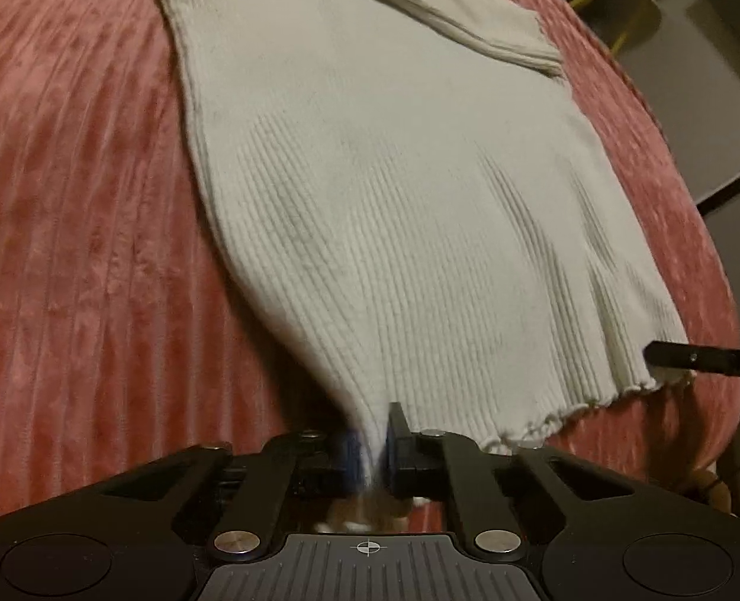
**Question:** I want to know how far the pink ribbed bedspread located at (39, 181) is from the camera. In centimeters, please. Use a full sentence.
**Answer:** From the viewpoint of this photo, the pink ribbed bedspread located at (39, 181) is 13.5 cm away.

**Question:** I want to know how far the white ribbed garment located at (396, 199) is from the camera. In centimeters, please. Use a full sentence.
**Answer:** From the viewpoint of this photo, the white ribbed garment located at (396, 199) is 19.6 cm away.

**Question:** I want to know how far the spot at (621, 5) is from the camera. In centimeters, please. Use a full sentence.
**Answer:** From the viewpoint of this photo, the spot at (621, 5) is 172.3 cm away.

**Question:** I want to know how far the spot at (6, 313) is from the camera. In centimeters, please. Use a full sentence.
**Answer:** From the viewpoint of this photo, the spot at (6, 313) is 11.8 cm away.

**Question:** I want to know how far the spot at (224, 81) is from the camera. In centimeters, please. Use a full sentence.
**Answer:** From the viewpoint of this photo, the spot at (224, 81) is 17.2 cm away.

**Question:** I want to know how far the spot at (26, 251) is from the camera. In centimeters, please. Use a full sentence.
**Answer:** From the viewpoint of this photo, the spot at (26, 251) is 12.8 cm away.

